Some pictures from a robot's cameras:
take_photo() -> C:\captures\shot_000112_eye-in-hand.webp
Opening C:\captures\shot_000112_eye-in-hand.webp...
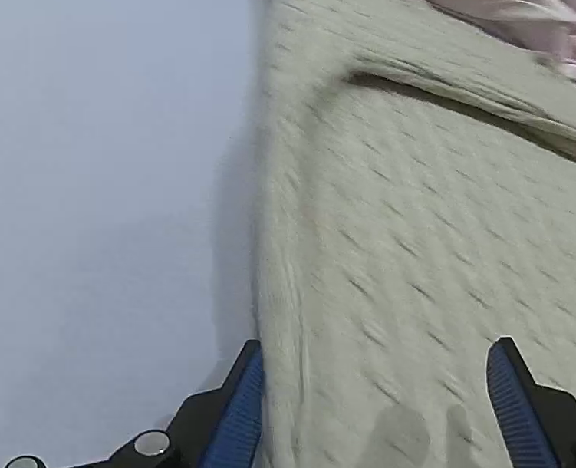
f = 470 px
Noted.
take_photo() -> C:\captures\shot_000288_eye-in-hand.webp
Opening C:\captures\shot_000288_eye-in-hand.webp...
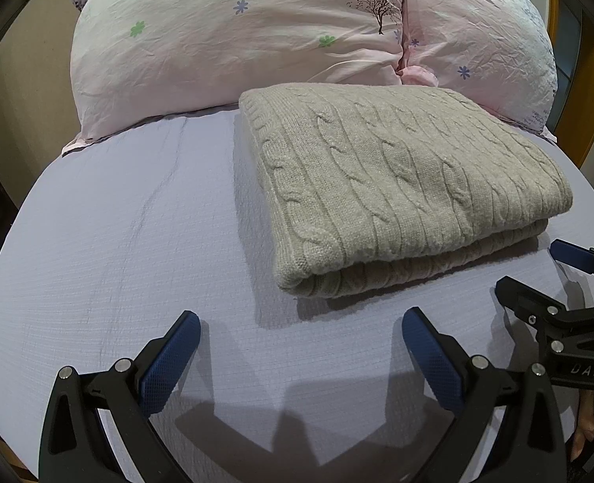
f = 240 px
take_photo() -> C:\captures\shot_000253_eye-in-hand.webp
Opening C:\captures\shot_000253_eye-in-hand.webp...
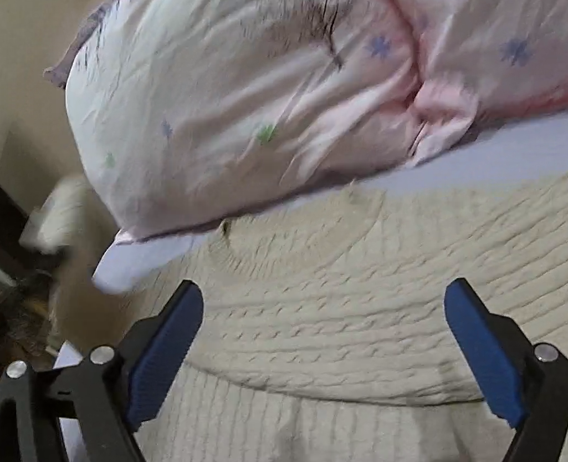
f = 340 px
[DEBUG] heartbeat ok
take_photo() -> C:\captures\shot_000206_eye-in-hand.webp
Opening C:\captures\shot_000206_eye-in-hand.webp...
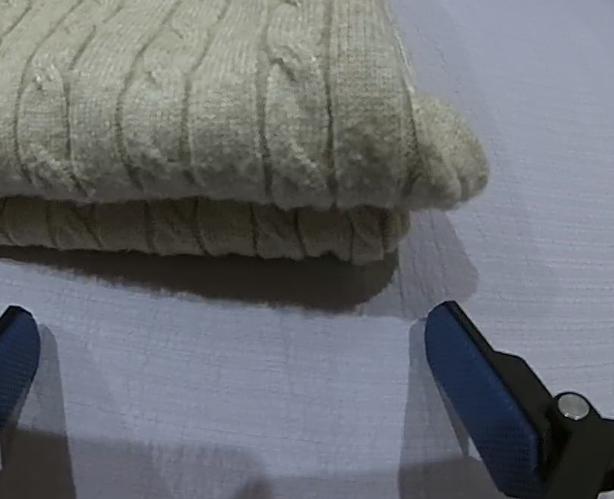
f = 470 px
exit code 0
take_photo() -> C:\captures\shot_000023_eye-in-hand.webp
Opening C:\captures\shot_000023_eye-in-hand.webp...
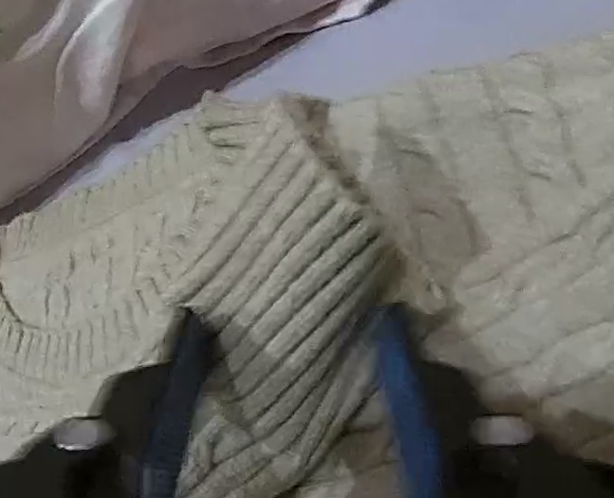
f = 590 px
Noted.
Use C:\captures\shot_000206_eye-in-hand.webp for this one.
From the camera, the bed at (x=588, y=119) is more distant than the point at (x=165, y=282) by 5.9 centimeters.
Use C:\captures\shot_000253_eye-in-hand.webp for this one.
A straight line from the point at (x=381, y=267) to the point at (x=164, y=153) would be 27.6 centimeters long.
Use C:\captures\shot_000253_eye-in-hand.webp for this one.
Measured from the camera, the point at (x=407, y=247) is 22.7 centimeters away.
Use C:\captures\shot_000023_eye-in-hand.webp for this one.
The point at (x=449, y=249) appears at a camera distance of 11.6 centimeters.
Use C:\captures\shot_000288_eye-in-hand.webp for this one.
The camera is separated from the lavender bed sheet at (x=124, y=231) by 15.0 centimeters.
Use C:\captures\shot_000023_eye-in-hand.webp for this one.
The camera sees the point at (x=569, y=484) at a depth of 6.8 centimeters.
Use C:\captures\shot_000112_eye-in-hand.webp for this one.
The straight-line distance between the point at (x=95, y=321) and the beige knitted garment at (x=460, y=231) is 14.3 centimeters.
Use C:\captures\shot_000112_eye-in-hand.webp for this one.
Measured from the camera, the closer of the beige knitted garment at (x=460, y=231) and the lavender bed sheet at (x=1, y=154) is the lavender bed sheet.
